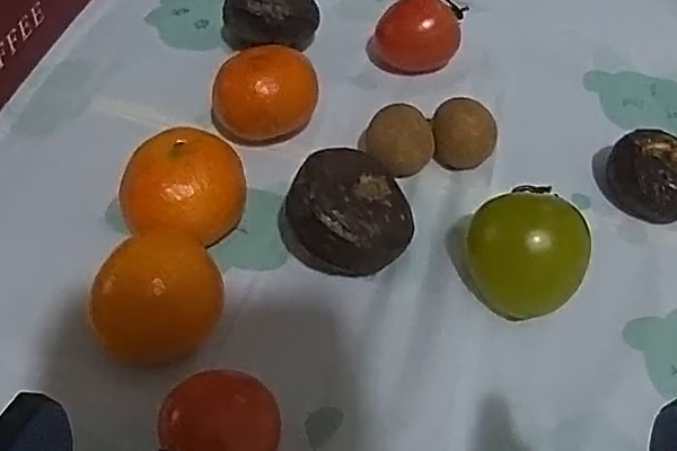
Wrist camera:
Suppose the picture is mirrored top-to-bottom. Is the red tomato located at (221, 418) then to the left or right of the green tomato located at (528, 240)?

left

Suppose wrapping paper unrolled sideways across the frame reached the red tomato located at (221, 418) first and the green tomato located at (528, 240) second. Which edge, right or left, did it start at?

left

